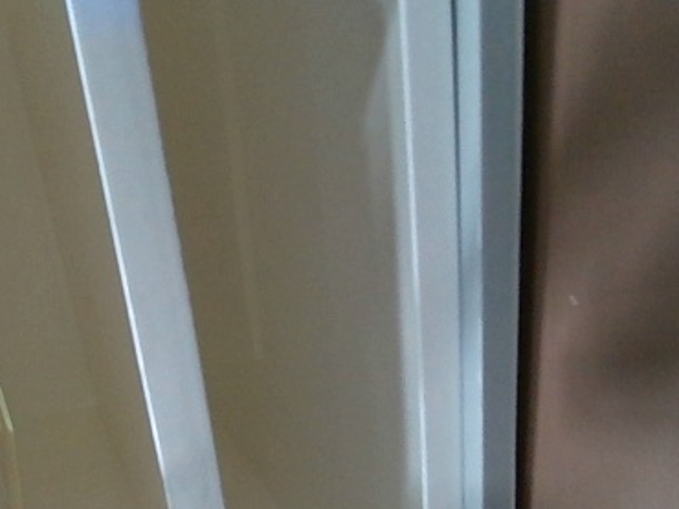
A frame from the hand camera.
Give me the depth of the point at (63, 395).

452 mm.

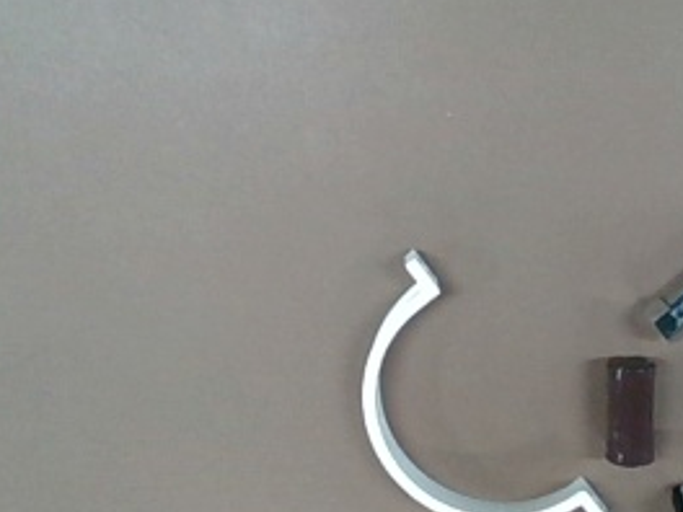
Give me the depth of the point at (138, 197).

613 mm.

